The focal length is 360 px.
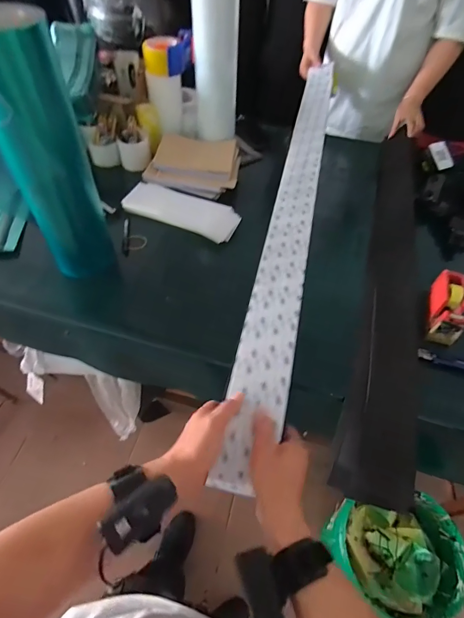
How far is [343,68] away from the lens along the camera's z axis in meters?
1.153

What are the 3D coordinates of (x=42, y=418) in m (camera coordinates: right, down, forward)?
(-0.714, 0.414, 1.357)

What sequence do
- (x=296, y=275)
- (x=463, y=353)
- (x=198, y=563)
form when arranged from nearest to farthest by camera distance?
(x=296, y=275), (x=463, y=353), (x=198, y=563)

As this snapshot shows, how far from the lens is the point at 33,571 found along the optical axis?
1.029 feet

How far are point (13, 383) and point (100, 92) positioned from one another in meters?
1.319

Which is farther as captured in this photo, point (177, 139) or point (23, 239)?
point (177, 139)

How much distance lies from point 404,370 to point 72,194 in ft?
2.308

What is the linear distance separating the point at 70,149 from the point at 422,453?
3.403ft

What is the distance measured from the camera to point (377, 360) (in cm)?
68.2

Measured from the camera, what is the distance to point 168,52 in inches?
36.37

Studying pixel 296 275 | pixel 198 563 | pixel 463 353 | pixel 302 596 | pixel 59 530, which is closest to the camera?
pixel 59 530

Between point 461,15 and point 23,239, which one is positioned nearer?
point 23,239

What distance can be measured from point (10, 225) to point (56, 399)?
0.764m

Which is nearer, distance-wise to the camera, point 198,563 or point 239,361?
point 239,361

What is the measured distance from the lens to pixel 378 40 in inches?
41.62

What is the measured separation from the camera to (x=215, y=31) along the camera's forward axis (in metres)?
0.845

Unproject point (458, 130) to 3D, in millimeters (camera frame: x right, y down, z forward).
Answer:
(1074, -844, 1705)

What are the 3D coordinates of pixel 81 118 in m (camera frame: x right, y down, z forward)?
(-0.406, -0.513, 0.971)

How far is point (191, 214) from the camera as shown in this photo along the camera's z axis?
3.016 feet

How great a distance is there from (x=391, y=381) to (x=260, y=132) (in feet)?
2.922

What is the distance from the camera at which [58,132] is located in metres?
0.598

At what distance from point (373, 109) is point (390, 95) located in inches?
2.30

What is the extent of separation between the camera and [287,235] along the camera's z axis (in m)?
0.666
